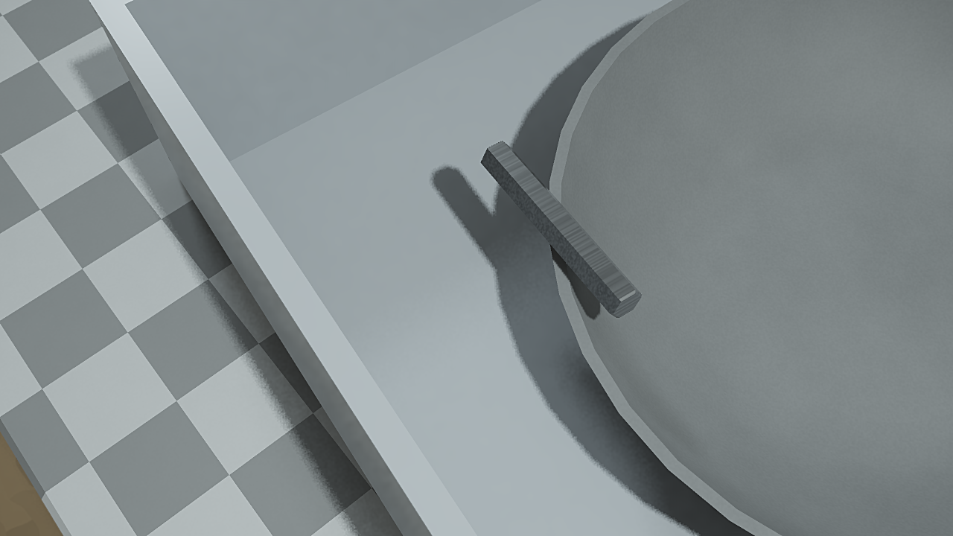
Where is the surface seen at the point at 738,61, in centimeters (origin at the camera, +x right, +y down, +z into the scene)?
(7.7, -6.1, 28.3)

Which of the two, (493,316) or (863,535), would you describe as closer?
(863,535)

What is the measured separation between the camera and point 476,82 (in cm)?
30.7

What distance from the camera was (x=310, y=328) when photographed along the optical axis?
0.19 meters

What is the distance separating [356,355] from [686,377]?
99 mm

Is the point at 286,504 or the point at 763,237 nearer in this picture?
the point at 286,504

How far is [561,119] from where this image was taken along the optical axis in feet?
0.98

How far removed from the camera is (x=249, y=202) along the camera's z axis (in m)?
0.20

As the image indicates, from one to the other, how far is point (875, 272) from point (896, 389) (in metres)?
0.04

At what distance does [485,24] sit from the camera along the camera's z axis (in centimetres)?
31.6

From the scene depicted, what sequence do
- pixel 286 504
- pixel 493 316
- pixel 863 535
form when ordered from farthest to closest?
pixel 493 316, pixel 286 504, pixel 863 535

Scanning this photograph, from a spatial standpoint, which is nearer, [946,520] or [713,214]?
[946,520]

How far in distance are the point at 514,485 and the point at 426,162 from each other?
4.06 inches

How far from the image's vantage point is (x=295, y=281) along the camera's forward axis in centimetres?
19.2

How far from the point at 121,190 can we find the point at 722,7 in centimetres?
18.7

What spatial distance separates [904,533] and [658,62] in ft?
0.45

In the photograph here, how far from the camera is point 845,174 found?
284 millimetres

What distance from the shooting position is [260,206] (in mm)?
286

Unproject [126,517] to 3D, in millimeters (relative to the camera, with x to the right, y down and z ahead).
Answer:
(-89, 64, 245)

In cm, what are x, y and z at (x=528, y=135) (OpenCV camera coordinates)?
(1.6, -4.1, 29.7)

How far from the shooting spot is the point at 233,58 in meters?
0.26

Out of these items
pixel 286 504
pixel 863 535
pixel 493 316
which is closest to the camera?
pixel 863 535

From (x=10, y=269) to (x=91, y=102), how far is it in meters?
0.06
